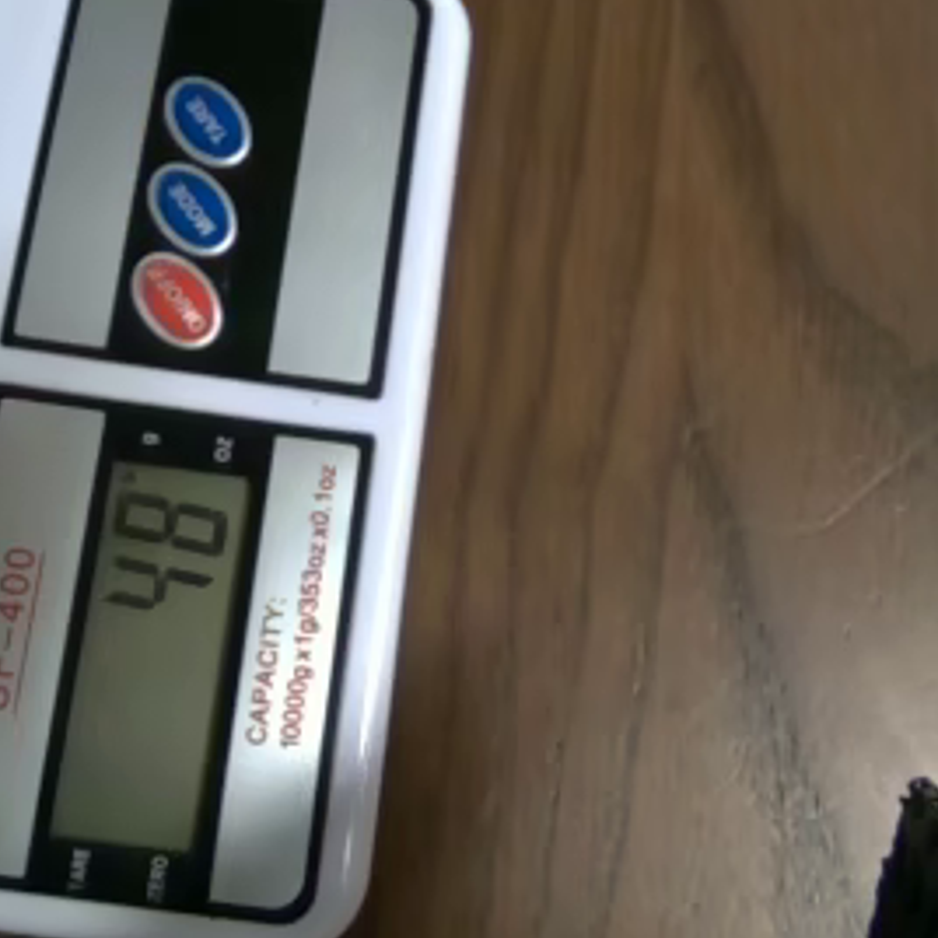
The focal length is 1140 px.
Prompt: Could you tell me how long the display is in the real world?
A: 21 millimetres
B: 33 millimetres
C: 13 millimetres
D: 51 millimetres
Response: D

Prompt: What's the grasp width for the display, in mm?
Response: 20 millimetres

Prompt: Camera distance of the display?
A: 85 millimetres
B: 303 millimetres
C: 160 millimetres
Response: C

